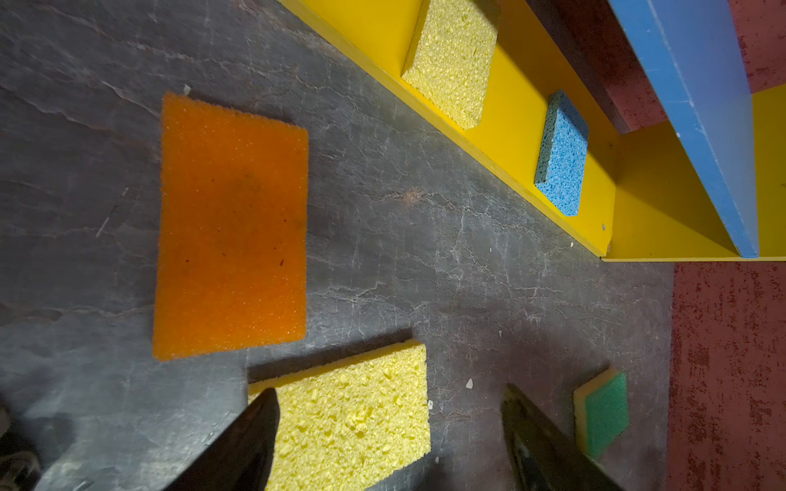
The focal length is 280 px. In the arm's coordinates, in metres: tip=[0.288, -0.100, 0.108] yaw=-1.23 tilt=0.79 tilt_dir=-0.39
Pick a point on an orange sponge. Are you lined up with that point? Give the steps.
Orange sponge: at (230, 290)
Going straight down, the gripper lands at: (304, 339)
Gap right in the image: about -0.044 m
Gap up in the image: about 0.032 m
Image right, in the arm's axes = (cos(yaw), sin(yaw)) = (cos(-1.23), sin(-1.23)) = (0.334, -0.942)
Image up, in the arm's axes = (-sin(yaw), cos(yaw)) = (0.942, 0.334)
Move = gap right * image right + gap up * image up = -0.044 * (0.334, -0.942) + 0.032 * (0.942, 0.334) = (0.015, 0.052) m
Target = tip + move = (0.288, -0.100) + (0.015, 0.052) = (0.303, -0.048) m
Distance to move = sqrt(0.015^2 + 0.052^2) = 0.054 m
Lined up (within 0.02 m)? 0.054 >= 0.02, so no
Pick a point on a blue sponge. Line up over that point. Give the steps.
Blue sponge: at (566, 134)
Going straight down, the gripper lands at: (304, 339)
Gap right in the image: about 0.291 m
Gap up in the image: about 0.190 m
Image right, in the arm's axes = (cos(yaw), sin(yaw)) = (cos(-1.23), sin(-1.23)) = (0.334, -0.942)
Image up, in the arm's axes = (-sin(yaw), cos(yaw)) = (0.942, 0.334)
Move = gap right * image right + gap up * image up = 0.291 * (0.334, -0.942) + 0.190 * (0.942, 0.334) = (0.276, -0.211) m
Target = tip + move = (0.288, -0.100) + (0.276, -0.211) = (0.564, -0.311) m
Distance to move = sqrt(0.276^2 + (-0.211)^2) = 0.347 m
Lined up before moving (within 0.02 m)? 0.347 >= 0.02, so no
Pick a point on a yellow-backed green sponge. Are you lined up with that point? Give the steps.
Yellow-backed green sponge: at (601, 396)
Going straight down, the gripper lands at: (304, 339)
Gap right in the image: about 0.377 m
Gap up in the image: about -0.112 m
Image right, in the arm's axes = (cos(yaw), sin(yaw)) = (cos(-1.23), sin(-1.23)) = (0.334, -0.942)
Image up, in the arm's axes = (-sin(yaw), cos(yaw)) = (0.942, 0.334)
Move = gap right * image right + gap up * image up = 0.377 * (0.334, -0.942) + (-0.112) * (0.942, 0.334) = (0.020, -0.393) m
Target = tip + move = (0.288, -0.100) + (0.020, -0.393) = (0.308, -0.493) m
Distance to move = sqrt(0.020^2 + (-0.393)^2) = 0.394 m
Lined up (within 0.02 m)? 0.394 >= 0.02, so no
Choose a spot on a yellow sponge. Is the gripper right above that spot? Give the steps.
Yellow sponge: at (454, 41)
Going straight down, the gripper lands at: (304, 339)
Gap right in the image: about 0.106 m
Gap up in the image: about 0.216 m
Image right, in the arm's axes = (cos(yaw), sin(yaw)) = (cos(-1.23), sin(-1.23)) = (0.334, -0.942)
Image up, in the arm's axes = (-sin(yaw), cos(yaw)) = (0.942, 0.334)
Move = gap right * image right + gap up * image up = 0.106 * (0.334, -0.942) + 0.216 * (0.942, 0.334) = (0.239, -0.028) m
Target = tip + move = (0.288, -0.100) + (0.239, -0.028) = (0.527, -0.128) m
Distance to move = sqrt(0.239^2 + (-0.028)^2) = 0.241 m
Lined up (within 0.02 m)? 0.241 >= 0.02, so no
